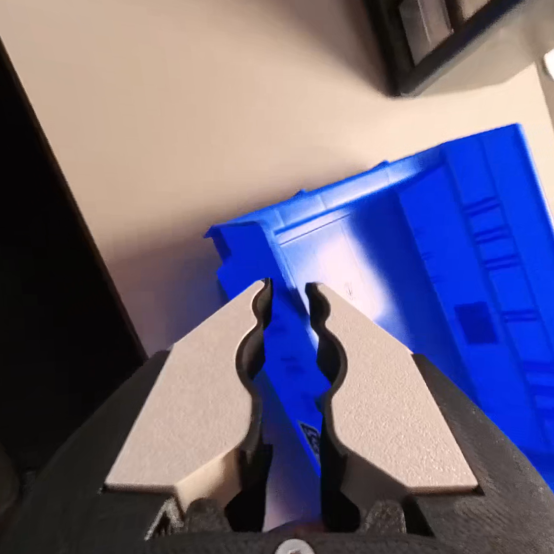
If you measured straight from the point at (440,433) to the point at (138,387) with a ruler, what would you get? Report lengths in cm.
6.9 cm
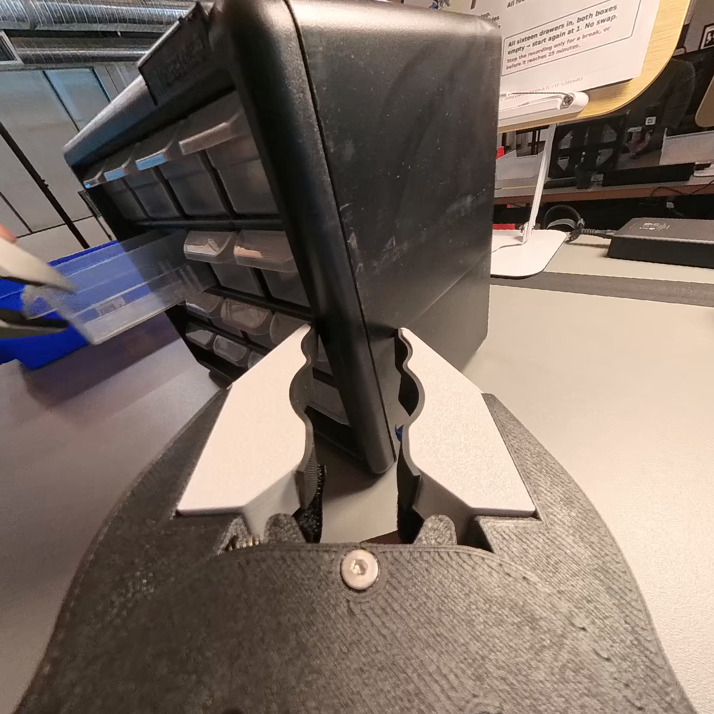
If you measured straight from the point at (9,85) to the point at (593,600) with a ruler, what would you get? Report lengths in cm.
777.4 cm
